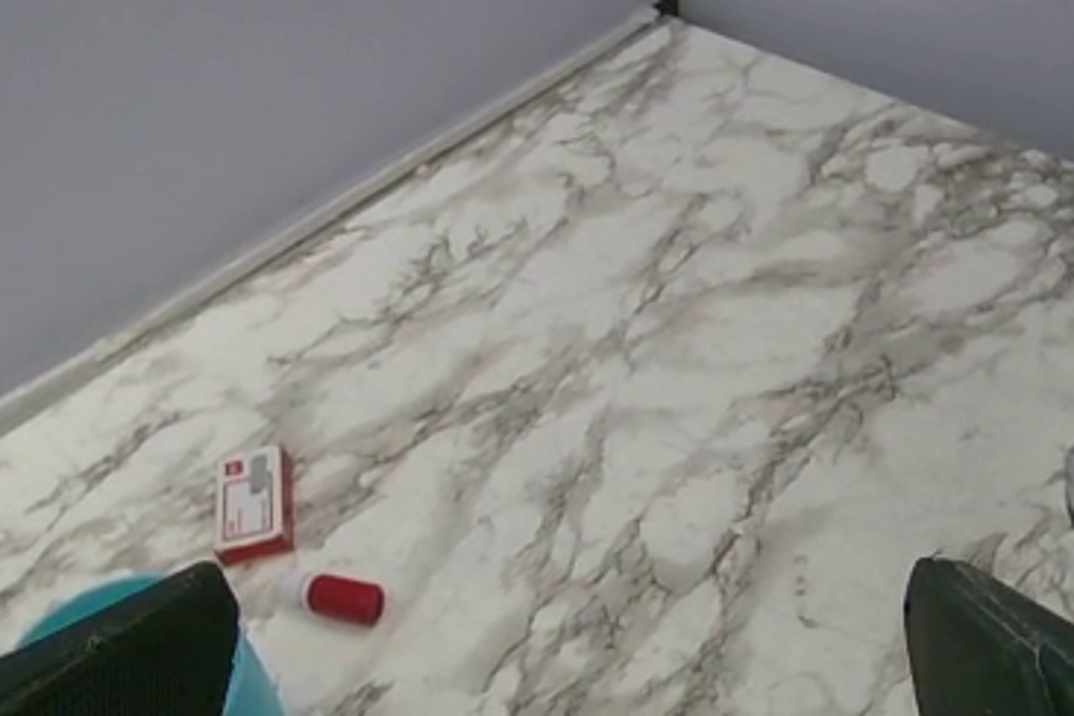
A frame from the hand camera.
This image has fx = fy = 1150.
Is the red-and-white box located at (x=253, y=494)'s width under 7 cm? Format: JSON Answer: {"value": true}
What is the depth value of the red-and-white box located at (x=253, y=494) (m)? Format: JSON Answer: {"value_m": 0.621}
